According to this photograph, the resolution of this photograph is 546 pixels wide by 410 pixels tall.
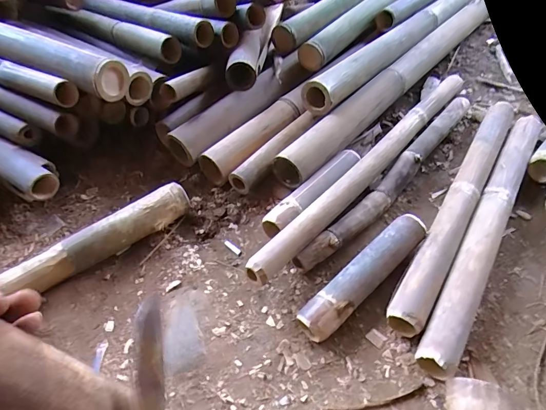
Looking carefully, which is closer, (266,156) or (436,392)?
(436,392)

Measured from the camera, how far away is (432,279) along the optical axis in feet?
1.84

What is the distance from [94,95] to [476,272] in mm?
794

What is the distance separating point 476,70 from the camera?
110.8 cm

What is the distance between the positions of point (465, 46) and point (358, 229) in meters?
0.91

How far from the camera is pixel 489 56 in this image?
1.15 metres

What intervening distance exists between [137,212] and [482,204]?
2.117ft

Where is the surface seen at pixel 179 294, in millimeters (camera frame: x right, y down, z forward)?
(-165, 156, 646)

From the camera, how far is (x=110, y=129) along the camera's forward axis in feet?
2.91

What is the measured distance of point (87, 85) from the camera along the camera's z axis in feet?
2.46

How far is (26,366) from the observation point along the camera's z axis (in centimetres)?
22.3

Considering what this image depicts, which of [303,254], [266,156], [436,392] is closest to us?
[436,392]

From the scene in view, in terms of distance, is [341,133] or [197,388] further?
[341,133]

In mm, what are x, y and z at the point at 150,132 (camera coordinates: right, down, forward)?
(-301, -178, 900)

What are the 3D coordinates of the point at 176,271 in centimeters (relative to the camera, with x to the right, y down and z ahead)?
(-17.9, 12.3, 68.5)

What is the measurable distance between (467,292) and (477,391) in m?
0.14

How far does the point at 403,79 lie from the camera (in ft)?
3.10

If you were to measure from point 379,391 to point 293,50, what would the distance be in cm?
90.9

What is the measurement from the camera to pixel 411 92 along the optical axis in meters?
1.06

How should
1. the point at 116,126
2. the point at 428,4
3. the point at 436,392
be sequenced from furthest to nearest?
the point at 428,4 > the point at 116,126 > the point at 436,392

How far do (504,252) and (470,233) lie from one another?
92 millimetres

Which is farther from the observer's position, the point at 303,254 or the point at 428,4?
the point at 428,4

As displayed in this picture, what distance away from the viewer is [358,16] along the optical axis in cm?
105.9
